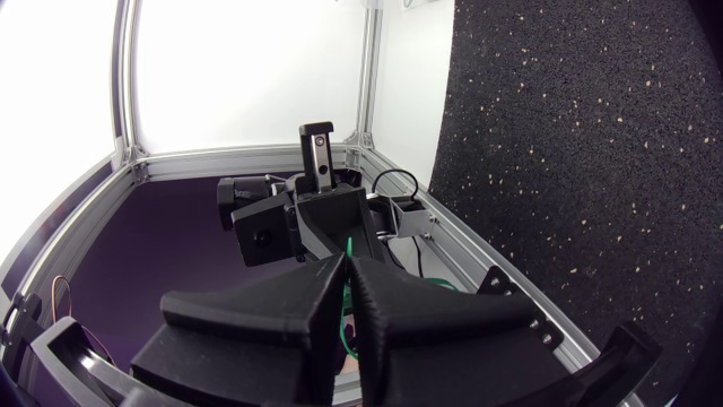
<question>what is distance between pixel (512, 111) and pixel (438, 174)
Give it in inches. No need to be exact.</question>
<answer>roughly 8 in</answer>
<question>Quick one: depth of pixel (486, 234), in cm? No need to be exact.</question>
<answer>The camera is 36 cm from pixel (486, 234).</answer>
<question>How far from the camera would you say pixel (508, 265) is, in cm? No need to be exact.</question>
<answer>About 31 cm from the camera.</answer>
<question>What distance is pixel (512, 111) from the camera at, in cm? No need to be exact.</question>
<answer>The camera is 29 cm from pixel (512, 111).</answer>
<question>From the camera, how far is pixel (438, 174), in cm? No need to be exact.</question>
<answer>The camera is 47 cm from pixel (438, 174).</answer>
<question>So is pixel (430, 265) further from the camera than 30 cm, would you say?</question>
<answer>Yes.</answer>
